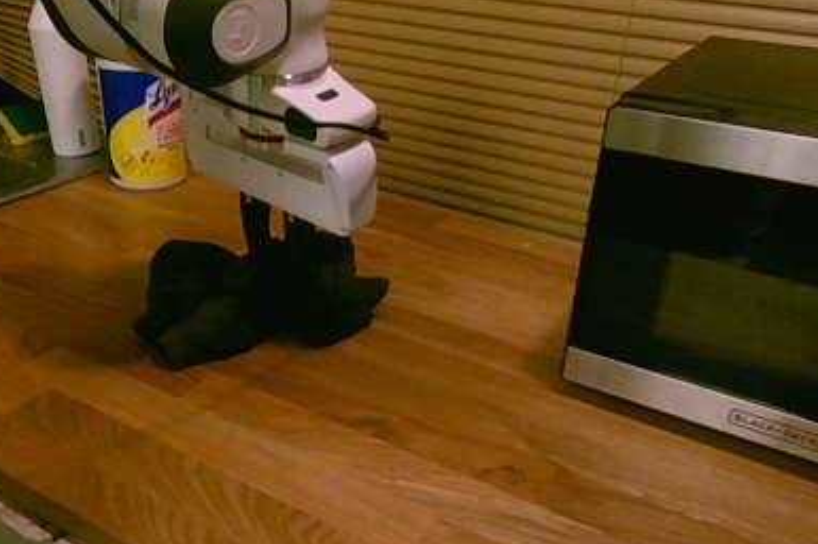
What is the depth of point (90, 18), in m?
0.590
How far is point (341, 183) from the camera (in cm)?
65.2
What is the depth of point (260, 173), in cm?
72.1
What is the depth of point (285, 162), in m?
0.697
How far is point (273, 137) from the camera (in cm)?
68.1
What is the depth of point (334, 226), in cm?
68.6
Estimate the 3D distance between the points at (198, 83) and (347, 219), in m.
0.162
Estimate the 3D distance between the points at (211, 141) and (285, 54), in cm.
14.2
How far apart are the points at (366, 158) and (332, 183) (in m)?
0.033
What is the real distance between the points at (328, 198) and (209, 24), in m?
0.179
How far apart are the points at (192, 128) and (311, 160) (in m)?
0.147
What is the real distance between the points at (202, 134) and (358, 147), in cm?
16.7
